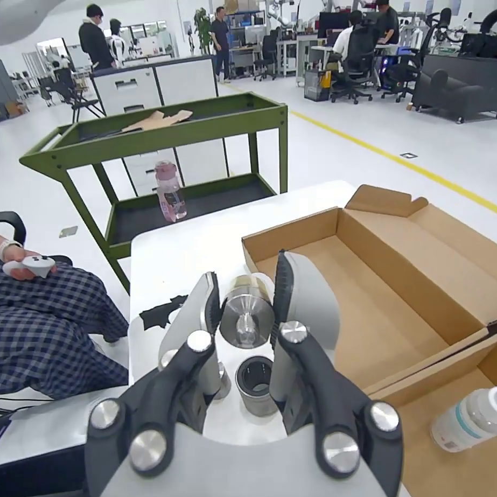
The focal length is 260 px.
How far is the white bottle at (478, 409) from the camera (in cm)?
20.8
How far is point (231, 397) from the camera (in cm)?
34.7
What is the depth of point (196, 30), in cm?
466.6
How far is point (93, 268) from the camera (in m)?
1.60
